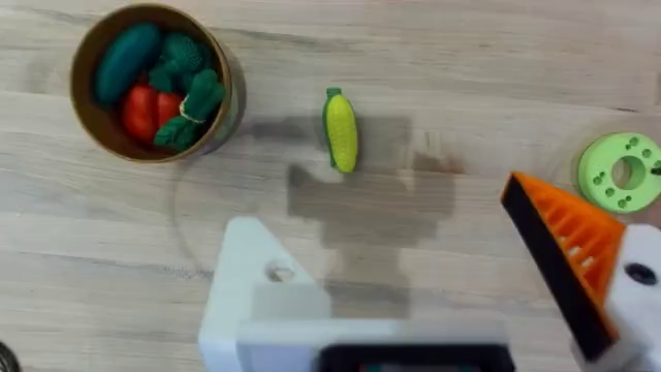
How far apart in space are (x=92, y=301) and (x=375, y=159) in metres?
0.365

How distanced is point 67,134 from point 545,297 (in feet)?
1.939

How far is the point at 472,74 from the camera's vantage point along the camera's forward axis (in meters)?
0.449

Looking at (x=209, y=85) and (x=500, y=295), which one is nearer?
(x=209, y=85)

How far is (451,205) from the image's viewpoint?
0.442 metres

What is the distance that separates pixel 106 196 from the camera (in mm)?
437

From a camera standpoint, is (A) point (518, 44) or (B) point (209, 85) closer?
(B) point (209, 85)

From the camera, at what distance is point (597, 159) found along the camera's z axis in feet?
1.397

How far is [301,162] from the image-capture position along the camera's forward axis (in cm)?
44.3

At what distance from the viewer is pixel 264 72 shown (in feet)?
1.467

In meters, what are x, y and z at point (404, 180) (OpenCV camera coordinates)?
(0.090, -0.011, 0.443)

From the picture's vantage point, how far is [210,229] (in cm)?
43.7

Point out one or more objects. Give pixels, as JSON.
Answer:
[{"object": "holder", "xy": [257, 284]}]

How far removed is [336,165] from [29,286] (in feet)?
1.241

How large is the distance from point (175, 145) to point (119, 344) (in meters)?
0.246

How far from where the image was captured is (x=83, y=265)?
1.421 feet

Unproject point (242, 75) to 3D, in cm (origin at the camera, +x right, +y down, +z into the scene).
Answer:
(-10.1, -13.5, 44.7)
